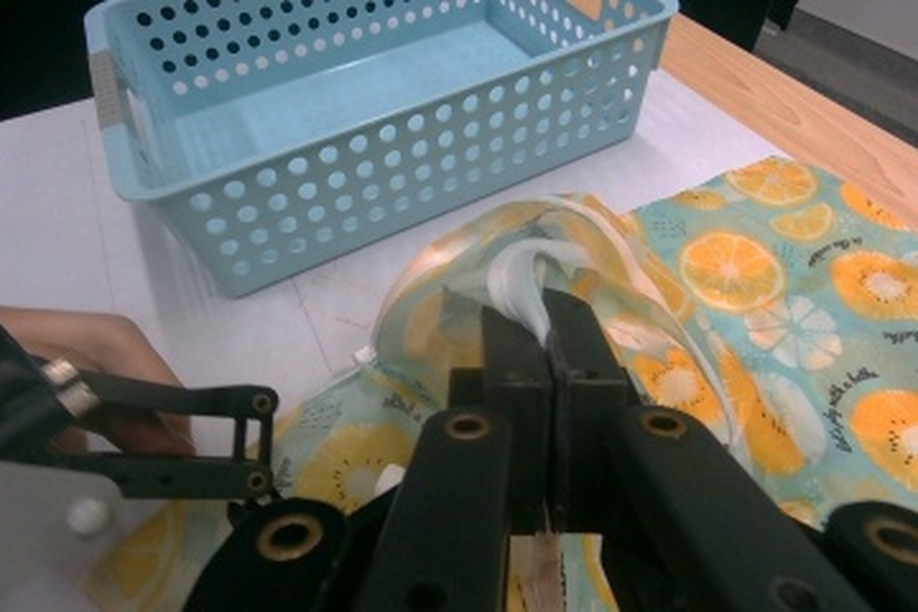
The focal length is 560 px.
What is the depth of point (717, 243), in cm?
29.2
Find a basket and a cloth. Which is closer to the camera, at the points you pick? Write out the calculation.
Basket: pixel (258, 87), depth ≈ 41.2 cm
Cloth: pixel (799, 325), depth ≈ 26.0 cm
Depths: 26.0 < 41.2
Answer: cloth
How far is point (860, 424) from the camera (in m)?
0.23
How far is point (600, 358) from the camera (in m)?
0.08
